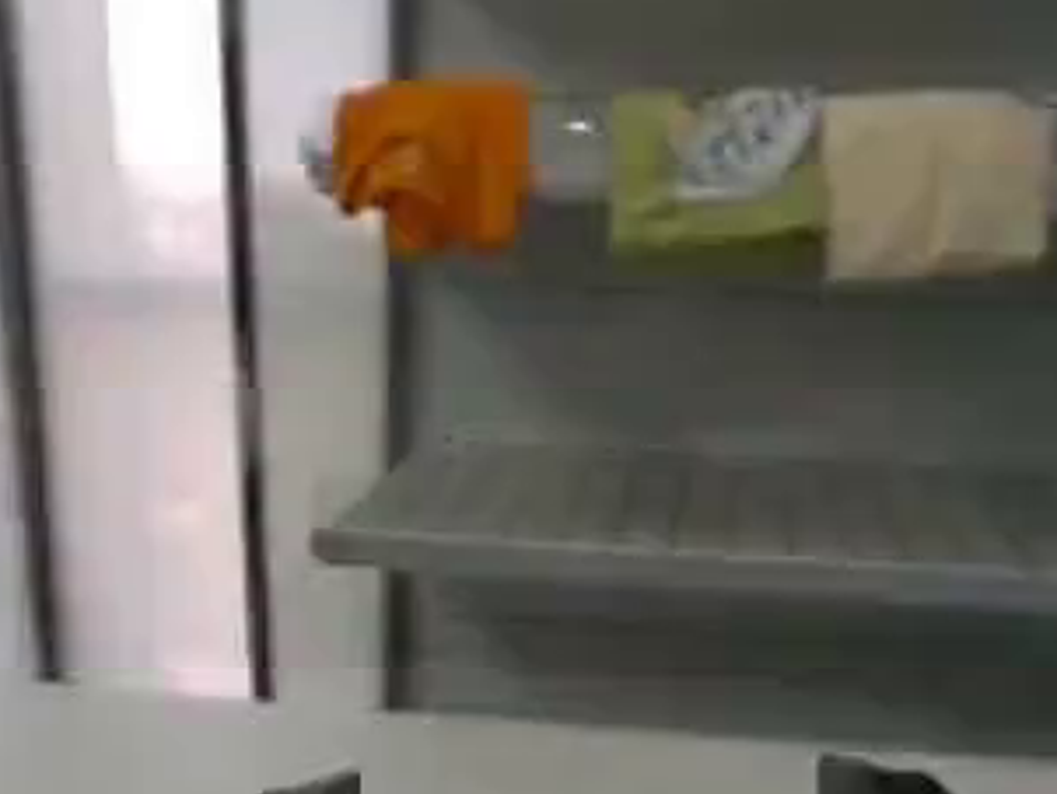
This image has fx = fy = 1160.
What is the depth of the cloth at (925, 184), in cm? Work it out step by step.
Actual size: about 18.5 cm
Edge pixels: (832, 188), (1049, 181)
Size in pixels = sqrt((1049 - 832)^2 + (188 - 181)^2) = 217 px
Depth = focal length * actual size / size in pixels = 1160 * 18.5 / 217 = 98.9 cm
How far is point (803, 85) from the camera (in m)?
1.38
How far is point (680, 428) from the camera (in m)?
1.48
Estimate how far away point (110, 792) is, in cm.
52.8
